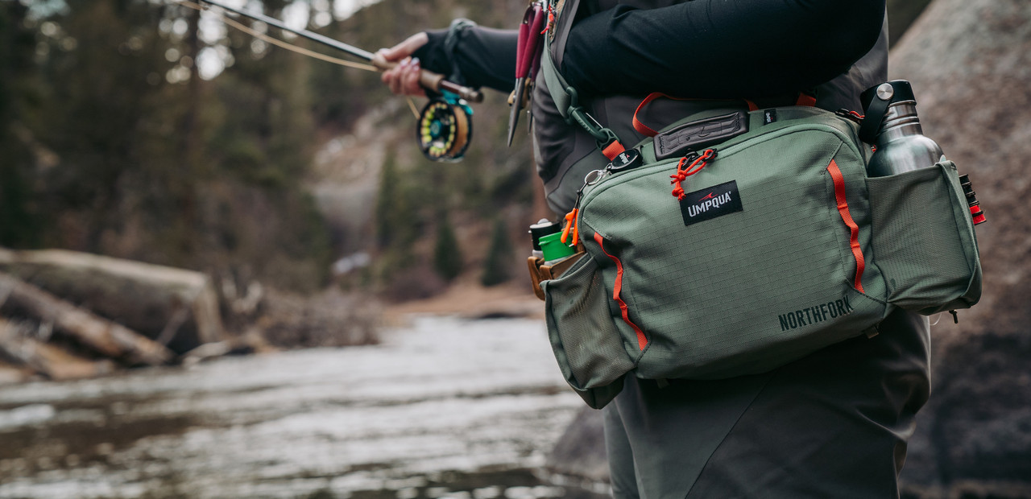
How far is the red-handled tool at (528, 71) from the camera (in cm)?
138.2
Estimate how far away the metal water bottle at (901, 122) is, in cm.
107.2
